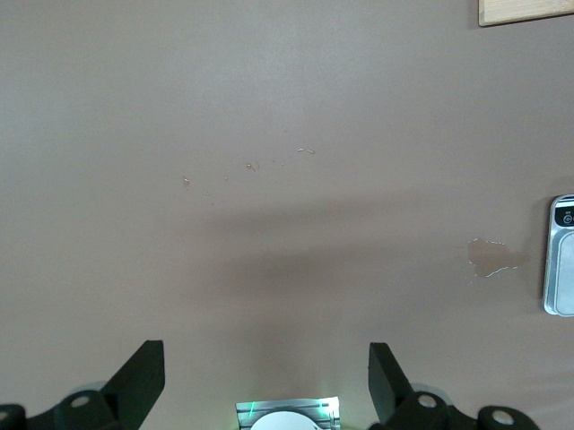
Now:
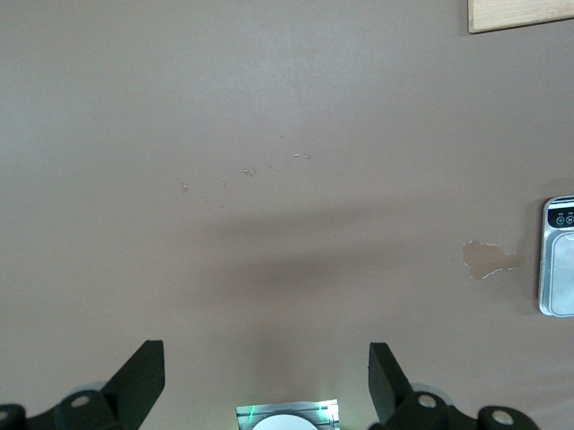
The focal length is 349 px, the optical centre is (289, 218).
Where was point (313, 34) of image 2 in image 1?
[319, 25]
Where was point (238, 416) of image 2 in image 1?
[238, 412]
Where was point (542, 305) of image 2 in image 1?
[546, 305]
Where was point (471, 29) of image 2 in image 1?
[481, 21]
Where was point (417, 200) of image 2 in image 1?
[422, 197]
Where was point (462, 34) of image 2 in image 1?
[471, 27]
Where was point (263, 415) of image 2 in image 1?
[263, 411]
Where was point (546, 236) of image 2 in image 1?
[553, 235]
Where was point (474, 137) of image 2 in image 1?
[482, 133]
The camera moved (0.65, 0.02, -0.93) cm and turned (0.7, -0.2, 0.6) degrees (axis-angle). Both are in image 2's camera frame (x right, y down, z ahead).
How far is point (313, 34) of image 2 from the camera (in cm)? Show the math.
In image 1: (319, 25)
Lens distortion: small
Corrected for the turn = (319, 25) rotated by (-0.7, 0.2, -0.6) degrees = (318, 30)
Disparity in x = 318 - 313 = 5 px, too small to triangulate
Depth ≈ 49.8 cm
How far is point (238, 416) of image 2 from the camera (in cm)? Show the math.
In image 1: (238, 412)
Lens distortion: small
Corrected for the turn = (238, 412) rotated by (-0.7, 0.2, -0.6) degrees = (241, 418)
Disparity in x = 241 - 238 = 3 px, too small to triangulate
Depth ≈ 66.6 cm
